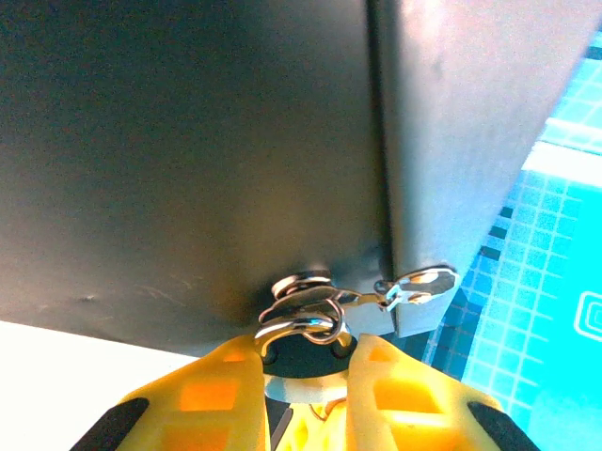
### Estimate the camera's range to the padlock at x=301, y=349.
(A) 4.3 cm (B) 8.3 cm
B

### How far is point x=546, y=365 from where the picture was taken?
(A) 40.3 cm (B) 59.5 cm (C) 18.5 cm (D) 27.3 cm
B

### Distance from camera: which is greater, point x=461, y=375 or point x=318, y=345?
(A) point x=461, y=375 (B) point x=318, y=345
A

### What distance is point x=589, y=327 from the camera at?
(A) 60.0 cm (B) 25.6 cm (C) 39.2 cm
A

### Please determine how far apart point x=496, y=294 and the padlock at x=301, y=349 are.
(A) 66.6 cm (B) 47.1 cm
A

